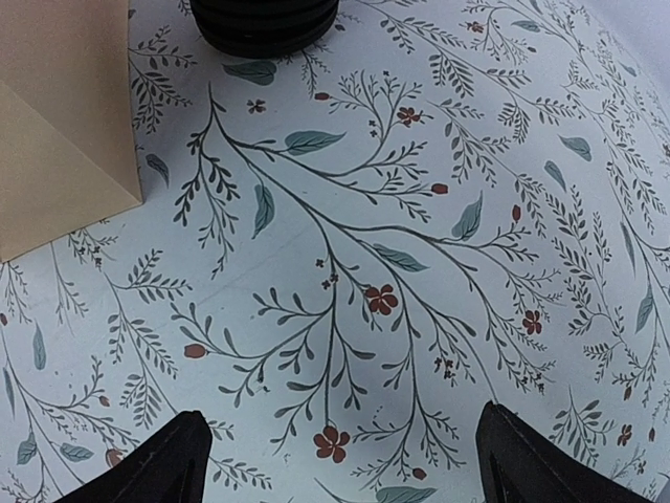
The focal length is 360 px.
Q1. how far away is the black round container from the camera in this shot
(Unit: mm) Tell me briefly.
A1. Close to 154 mm.

